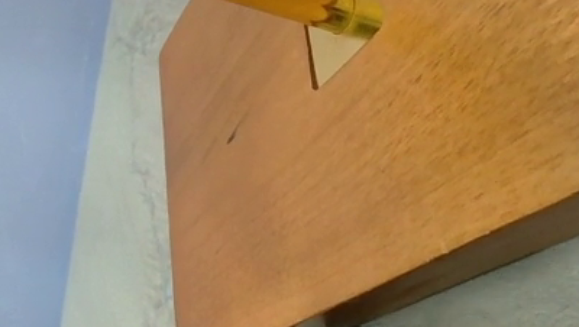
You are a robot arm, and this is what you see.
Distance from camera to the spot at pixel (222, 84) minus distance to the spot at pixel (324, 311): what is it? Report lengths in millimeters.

It's 59 millimetres deeper.

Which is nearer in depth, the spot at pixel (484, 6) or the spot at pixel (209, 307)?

The spot at pixel (484, 6) is the nearer one.

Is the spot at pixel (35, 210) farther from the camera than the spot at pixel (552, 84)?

yep

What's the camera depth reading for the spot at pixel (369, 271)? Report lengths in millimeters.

115 millimetres.

